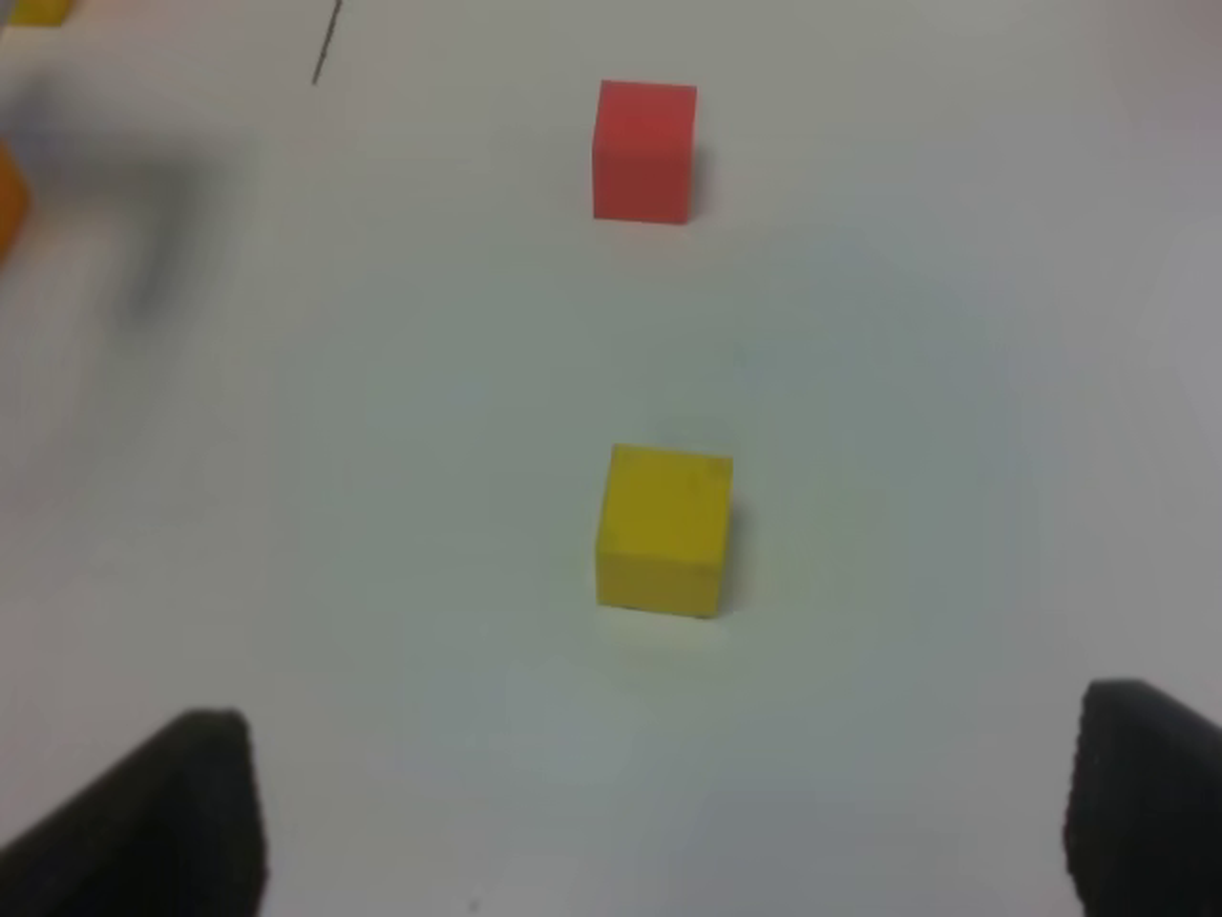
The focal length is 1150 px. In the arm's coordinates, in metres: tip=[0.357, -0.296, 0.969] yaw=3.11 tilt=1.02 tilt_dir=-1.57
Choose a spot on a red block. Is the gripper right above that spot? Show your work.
Red block: pixel (646, 119)
Where the gripper would land: below the image
Gap right in the image ~ 0.005 m
Gap up in the image ~ 0.348 m
Image right, in the arm's axes = (cos(yaw), sin(yaw)) = (cos(3.11), sin(3.11)) = (-1.000, 0.032)
Image up, in the arm's axes = (-sin(yaw), cos(yaw)) = (-0.032, -1.000)
Move = gap right * image right + gap up * image up = 0.005 * (-1.000, 0.032) + 0.348 * (-0.032, -1.000) = (-0.016, -0.348) m
Target = tip + move = (0.357, -0.296) + (-0.016, -0.348) = (0.341, -0.644) m
Length of the move = sqrt((-0.016)**2 + (-0.348)**2) = 0.348 m
Lined up (within 0.02 m)? 0.348 >= 0.02, so no
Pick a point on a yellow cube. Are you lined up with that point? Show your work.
Yellow cube: pixel (663, 530)
Where the gripper would land: below the image
Gap right in the image ~ 0.004 m
Gap up in the image ~ 0.151 m
Image right, in the arm's axes = (cos(yaw), sin(yaw)) = (cos(3.11), sin(3.11)) = (-1.000, 0.032)
Image up, in the arm's axes = (-sin(yaw), cos(yaw)) = (-0.032, -1.000)
Move = gap right * image right + gap up * image up = 0.004 * (-1.000, 0.032) + 0.151 * (-0.032, -1.000) = (-0.009, -0.151) m
Target = tip + move = (0.357, -0.296) + (-0.009, -0.151) = (0.348, -0.447) m
Length of the move = sqrt((-0.009)**2 + (-0.151)**2) = 0.151 m
Lined up (within 0.02 m)? 0.151 >= 0.02, so no
